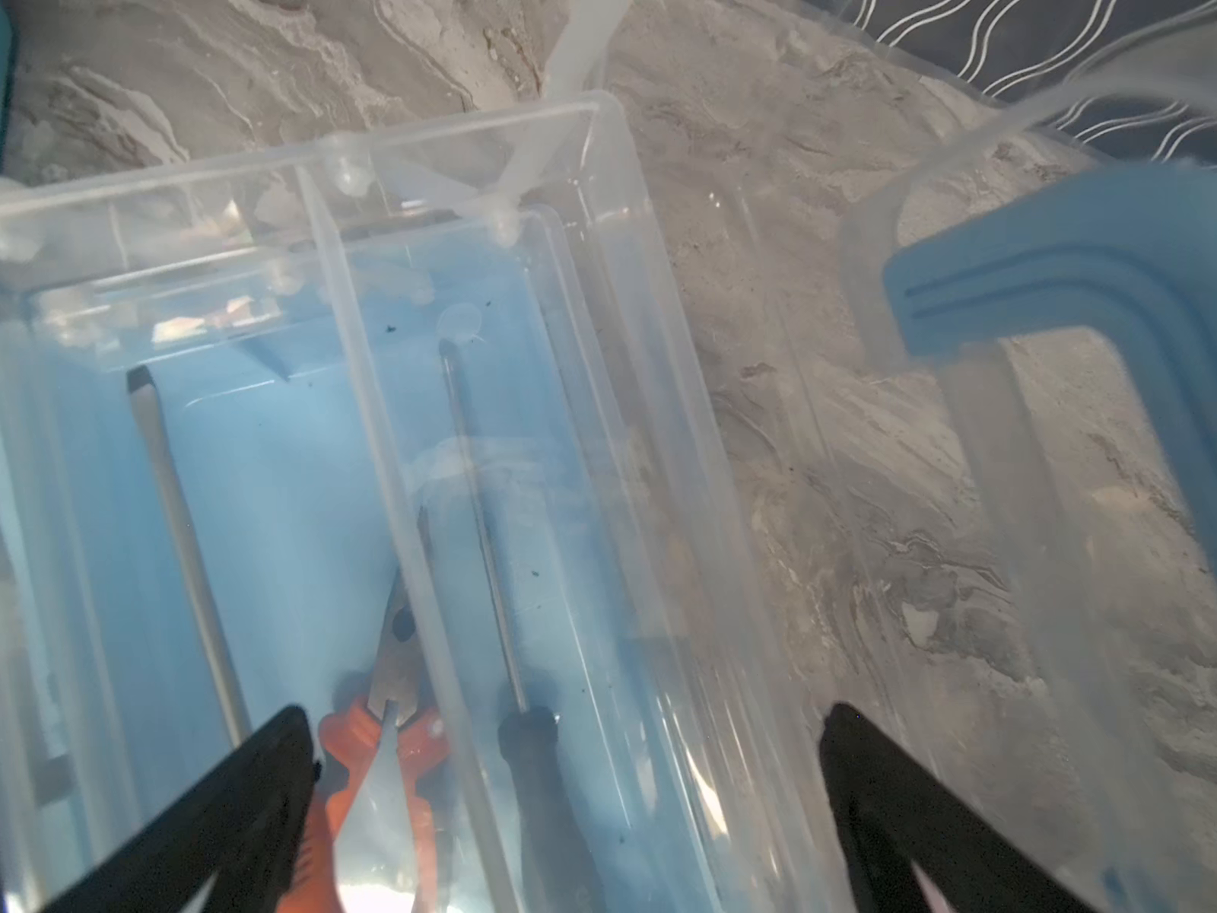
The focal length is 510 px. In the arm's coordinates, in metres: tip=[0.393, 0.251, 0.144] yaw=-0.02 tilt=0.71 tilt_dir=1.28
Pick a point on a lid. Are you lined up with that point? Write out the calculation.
Lid: at (1050, 443)
Going straight down, the gripper lands at: (506, 642)
Error right in the image ≈ 0.324 m
Error up in the image ≈ 0.102 m
Image right, in the arm's axes = (cos(yaw), sin(yaw)) = (cos(-0.02), sin(-0.02)) = (1.000, -0.020)
Image up, in the arm's axes = (-sin(yaw), cos(yaw)) = (0.020, 1.000)
Move = error right × image right + error up × image up = 0.324 × (1.000, -0.020) + 0.102 × (0.020, 1.000) = (0.326, 0.096) m
Goal = tip + move = (0.393, 0.251) + (0.326, 0.096) = (0.719, 0.347) m
Length of the move = √(0.326² + 0.096²) = 0.340 m
Lined up (within 0.02 m)? 0.340 ≥ 0.02, so no
